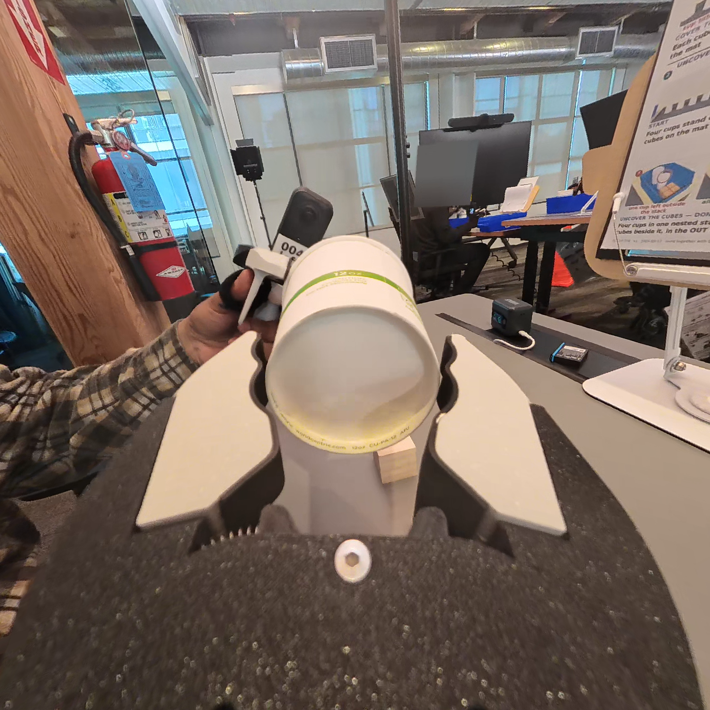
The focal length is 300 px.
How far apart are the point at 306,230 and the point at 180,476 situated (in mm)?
291

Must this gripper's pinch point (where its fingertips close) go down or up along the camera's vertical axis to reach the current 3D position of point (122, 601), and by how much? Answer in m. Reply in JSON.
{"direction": "down", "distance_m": 0.048}

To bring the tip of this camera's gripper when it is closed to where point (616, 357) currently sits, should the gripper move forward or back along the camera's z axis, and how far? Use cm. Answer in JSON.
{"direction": "forward", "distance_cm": 32.1}

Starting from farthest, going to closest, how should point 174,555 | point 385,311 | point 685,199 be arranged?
1. point 685,199
2. point 385,311
3. point 174,555

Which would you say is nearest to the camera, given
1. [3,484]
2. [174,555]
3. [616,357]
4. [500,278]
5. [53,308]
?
[174,555]

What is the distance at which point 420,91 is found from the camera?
462.6cm

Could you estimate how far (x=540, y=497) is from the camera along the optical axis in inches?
2.49

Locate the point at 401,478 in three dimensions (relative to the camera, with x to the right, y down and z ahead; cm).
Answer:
(4.8, 12.9, 31.0)

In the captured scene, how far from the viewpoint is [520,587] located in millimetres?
47

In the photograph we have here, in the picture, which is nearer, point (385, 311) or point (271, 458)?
point (271, 458)

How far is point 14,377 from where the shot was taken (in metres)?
0.36

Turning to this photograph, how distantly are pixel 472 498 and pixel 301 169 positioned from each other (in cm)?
547.2

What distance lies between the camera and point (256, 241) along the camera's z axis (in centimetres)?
443.0

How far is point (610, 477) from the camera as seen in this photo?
0.28 meters

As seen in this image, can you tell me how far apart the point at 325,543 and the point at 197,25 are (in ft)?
17.36

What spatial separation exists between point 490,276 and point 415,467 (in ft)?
14.21

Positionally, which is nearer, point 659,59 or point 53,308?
point 659,59

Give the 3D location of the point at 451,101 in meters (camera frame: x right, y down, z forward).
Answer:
(1.473, -3.867, 4.538)

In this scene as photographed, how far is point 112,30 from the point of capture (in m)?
2.77

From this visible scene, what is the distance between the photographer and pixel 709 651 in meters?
0.17

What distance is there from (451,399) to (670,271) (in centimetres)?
36.9

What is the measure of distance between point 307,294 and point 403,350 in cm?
4.2

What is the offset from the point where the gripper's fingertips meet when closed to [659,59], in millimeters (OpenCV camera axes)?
(312, -293, 161)

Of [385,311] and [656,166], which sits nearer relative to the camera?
[385,311]

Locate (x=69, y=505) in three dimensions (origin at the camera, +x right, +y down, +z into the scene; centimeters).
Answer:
(-63.0, 33.2, 65.7)

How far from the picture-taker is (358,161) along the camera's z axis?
15.622 ft

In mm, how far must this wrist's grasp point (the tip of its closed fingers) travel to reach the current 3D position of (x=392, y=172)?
5707
